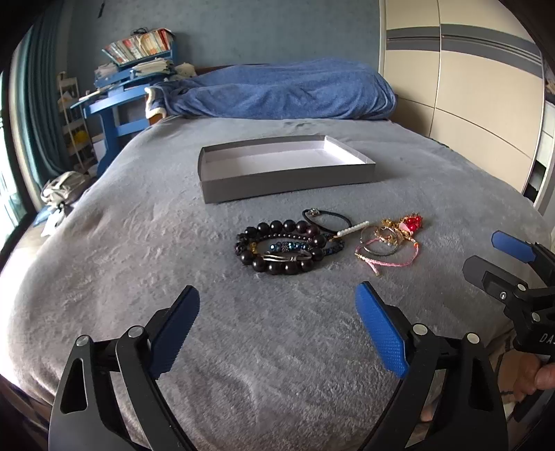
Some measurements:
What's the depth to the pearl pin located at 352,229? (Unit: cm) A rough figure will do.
About 23 cm.
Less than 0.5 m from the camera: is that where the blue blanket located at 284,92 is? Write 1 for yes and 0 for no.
0
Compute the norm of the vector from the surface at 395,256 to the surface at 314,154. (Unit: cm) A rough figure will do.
About 32 cm apart.
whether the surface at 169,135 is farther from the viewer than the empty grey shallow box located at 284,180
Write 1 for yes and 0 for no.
1
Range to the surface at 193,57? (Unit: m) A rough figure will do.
Maybe 1.25 m.
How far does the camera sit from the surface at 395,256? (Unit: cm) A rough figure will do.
The surface at 395,256 sits about 21 cm away.
